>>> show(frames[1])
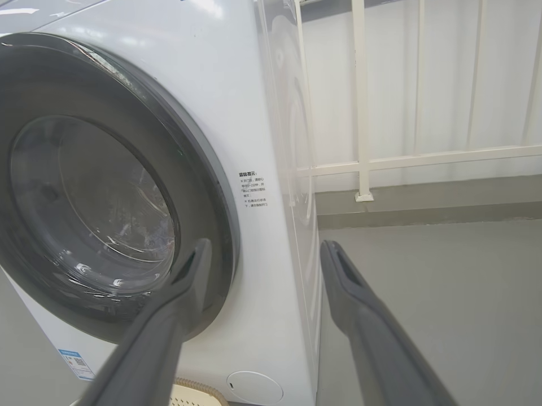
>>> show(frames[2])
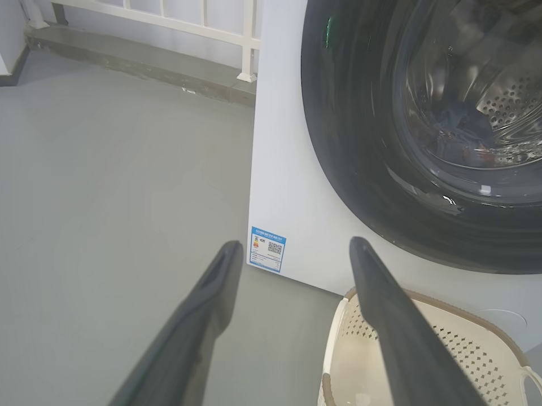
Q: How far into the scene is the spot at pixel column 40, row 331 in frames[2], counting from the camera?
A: Close to 18.3 in.
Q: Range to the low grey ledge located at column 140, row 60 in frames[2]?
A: Somewhere near 42.7 in.
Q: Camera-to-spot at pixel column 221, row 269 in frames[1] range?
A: 13.7 in or so.
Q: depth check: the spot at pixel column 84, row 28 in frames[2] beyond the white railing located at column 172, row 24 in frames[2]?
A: Yes.
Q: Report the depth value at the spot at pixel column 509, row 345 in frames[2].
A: 14.0 in or so.
